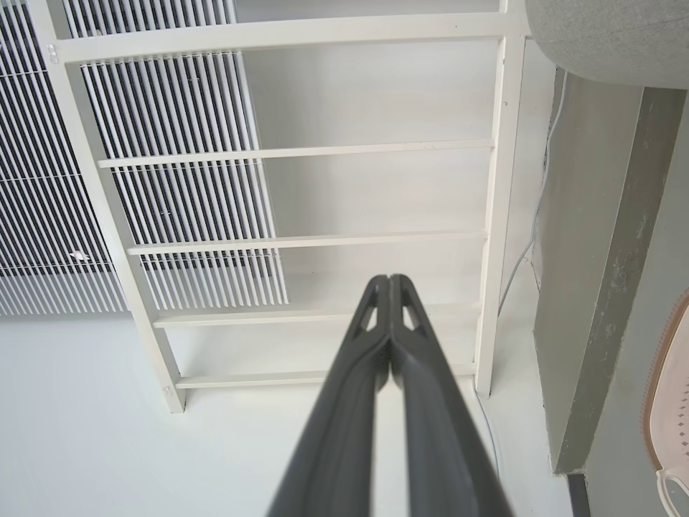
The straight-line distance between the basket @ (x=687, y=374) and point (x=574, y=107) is 0.551 meters.
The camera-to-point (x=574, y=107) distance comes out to 0.683 meters.
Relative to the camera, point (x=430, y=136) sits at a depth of 0.907 meters.
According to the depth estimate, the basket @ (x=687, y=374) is 0.394 meters from the camera.
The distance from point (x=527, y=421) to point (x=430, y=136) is 0.797 meters.
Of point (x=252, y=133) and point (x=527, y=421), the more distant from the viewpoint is point (x=527, y=421).
